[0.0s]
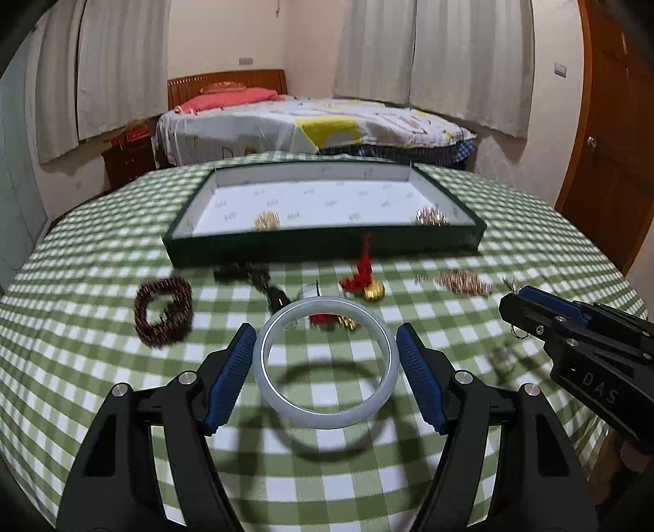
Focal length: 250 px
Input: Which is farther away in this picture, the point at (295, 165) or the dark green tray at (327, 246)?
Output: point at (295, 165)
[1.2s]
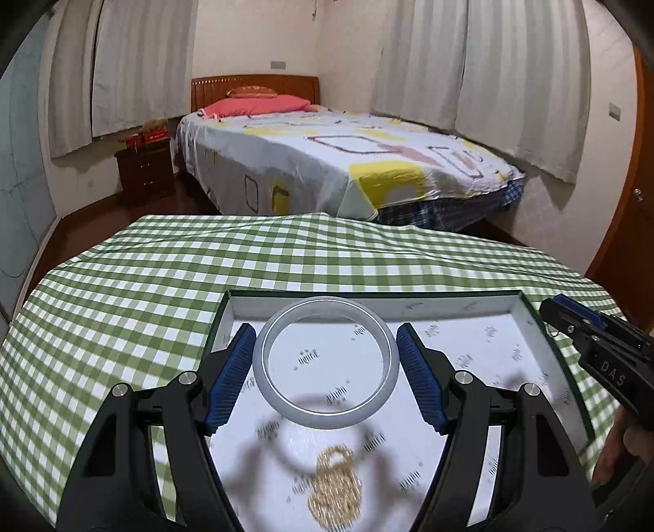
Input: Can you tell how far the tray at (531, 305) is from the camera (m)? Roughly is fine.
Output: 0.22
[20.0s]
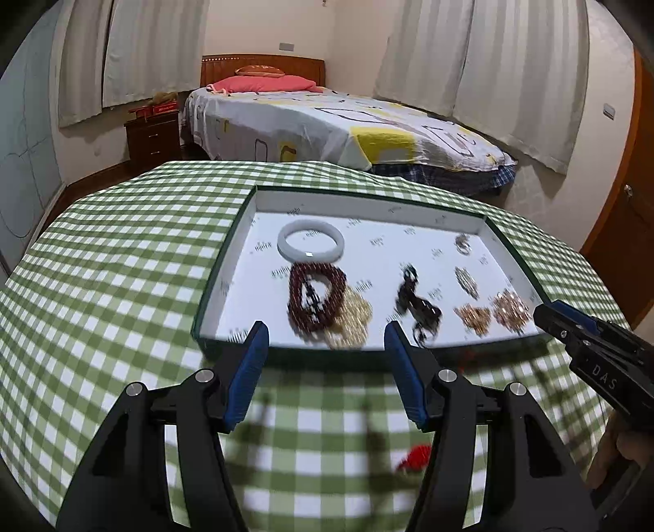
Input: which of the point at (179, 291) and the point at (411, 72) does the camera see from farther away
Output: point at (411, 72)
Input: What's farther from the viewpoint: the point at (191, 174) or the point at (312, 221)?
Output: point at (191, 174)
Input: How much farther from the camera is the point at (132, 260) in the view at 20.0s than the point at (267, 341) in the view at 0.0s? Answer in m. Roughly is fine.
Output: 0.10
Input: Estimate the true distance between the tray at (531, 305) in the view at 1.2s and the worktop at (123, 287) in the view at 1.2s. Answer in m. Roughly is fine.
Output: 0.50
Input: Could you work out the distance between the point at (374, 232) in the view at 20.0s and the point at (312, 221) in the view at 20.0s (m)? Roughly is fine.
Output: 0.08
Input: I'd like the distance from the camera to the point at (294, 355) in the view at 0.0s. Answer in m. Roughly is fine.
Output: 0.16
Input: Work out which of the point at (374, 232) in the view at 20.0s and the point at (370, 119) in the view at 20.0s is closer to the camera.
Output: point at (374, 232) in the view at 20.0s
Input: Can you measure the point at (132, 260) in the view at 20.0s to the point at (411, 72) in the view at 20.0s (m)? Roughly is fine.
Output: 2.13
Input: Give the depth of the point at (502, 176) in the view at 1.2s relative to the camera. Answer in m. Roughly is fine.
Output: 0.98
